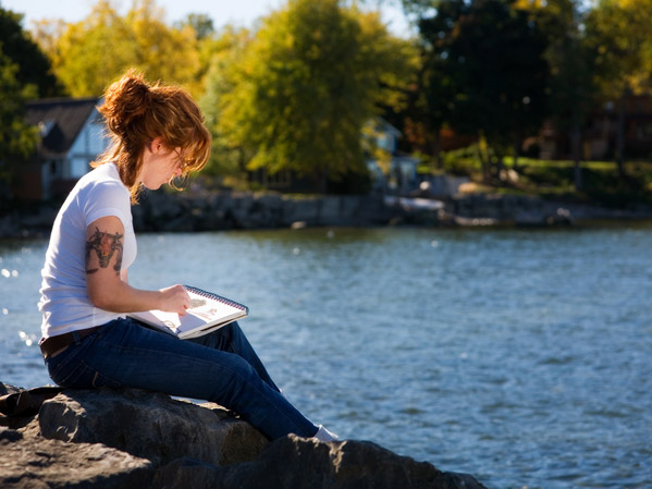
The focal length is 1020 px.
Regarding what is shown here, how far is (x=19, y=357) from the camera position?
635 inches

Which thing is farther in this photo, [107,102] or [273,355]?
[273,355]

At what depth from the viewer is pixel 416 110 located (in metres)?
72.1

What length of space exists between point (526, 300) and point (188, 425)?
2182 cm

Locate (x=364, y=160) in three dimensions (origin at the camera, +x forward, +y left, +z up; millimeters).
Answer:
(60374, -2252, 4955)

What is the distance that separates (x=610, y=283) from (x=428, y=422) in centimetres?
1809

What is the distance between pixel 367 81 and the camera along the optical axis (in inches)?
2333

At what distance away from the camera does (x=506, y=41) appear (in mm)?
70431

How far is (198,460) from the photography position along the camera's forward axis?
4.46 metres

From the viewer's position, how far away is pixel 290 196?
60.7 meters

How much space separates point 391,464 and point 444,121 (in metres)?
67.5

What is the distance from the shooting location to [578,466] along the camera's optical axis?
421 inches

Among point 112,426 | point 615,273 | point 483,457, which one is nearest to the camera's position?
point 112,426

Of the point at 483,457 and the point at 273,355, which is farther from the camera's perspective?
the point at 273,355

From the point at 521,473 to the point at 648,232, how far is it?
143 ft

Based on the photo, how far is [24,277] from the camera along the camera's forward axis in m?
29.7

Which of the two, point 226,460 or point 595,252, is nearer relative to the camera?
point 226,460

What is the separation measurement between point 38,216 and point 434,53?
32.5 metres

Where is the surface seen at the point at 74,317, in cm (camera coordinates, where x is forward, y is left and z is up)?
(468, 115, -33)

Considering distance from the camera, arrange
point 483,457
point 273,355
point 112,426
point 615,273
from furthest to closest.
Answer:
point 615,273
point 273,355
point 483,457
point 112,426

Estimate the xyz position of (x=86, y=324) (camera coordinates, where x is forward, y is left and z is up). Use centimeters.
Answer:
(468, 110, -36)

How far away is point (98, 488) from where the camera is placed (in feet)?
13.4

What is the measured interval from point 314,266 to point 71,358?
30.4m
